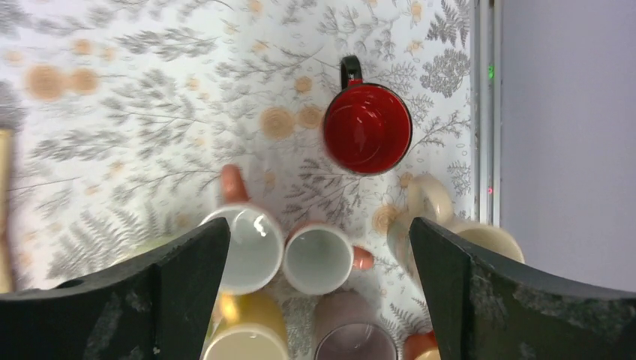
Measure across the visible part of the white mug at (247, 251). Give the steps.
Actual size ≈ 8.2 cm
Edge pixels: (235, 203), (258, 290)
Size in pixels = √((258 - 235)² + (290 - 203)²) = 90 px
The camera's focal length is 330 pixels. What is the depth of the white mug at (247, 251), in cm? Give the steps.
Depth = focal length · actual size / size in pixels = 330 · 8.2 / 90 = 30.1 cm
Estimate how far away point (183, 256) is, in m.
0.101
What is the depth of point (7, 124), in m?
0.360
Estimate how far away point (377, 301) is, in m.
0.417
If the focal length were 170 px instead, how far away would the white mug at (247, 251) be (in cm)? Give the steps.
Depth = focal length · actual size / size in pixels = 170 · 8.2 / 90 = 15.5 cm
